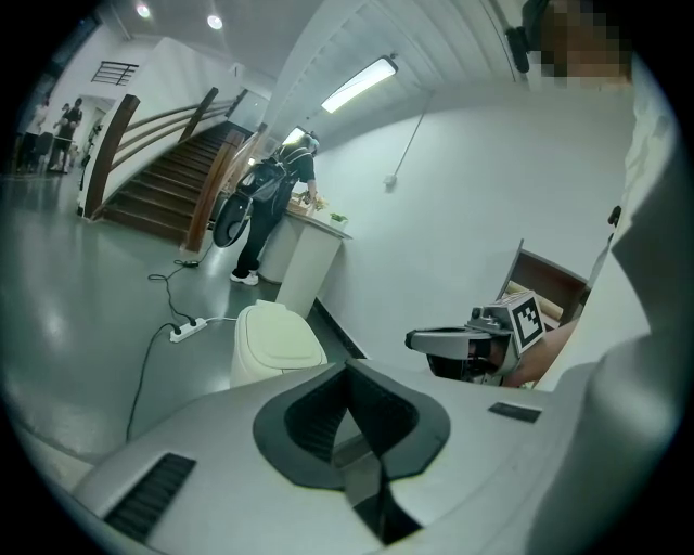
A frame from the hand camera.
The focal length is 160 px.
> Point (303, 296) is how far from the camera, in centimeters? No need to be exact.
124 cm.
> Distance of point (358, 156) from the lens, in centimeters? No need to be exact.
187 cm.
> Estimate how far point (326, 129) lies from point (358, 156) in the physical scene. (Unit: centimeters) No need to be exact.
197 cm.
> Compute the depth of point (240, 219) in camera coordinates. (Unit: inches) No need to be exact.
45 in.
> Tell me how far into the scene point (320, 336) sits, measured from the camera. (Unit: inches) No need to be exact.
50 in.
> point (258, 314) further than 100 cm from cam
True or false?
False.
